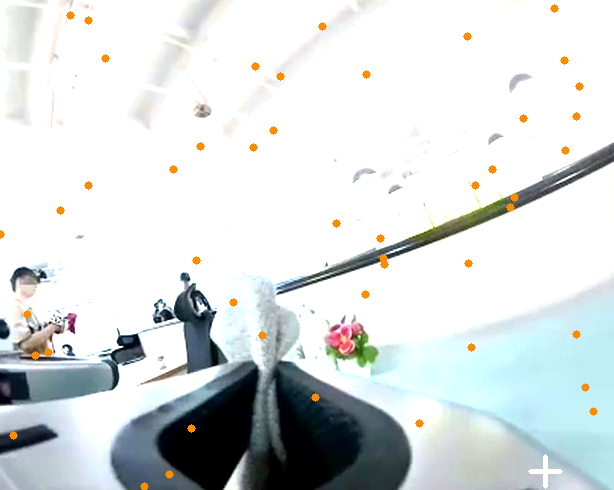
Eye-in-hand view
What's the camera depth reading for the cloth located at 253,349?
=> 10 centimeters.
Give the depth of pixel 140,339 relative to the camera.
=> 180 centimeters.
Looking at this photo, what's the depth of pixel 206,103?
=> 194 centimeters.
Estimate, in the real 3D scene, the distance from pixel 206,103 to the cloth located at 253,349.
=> 255 centimeters.
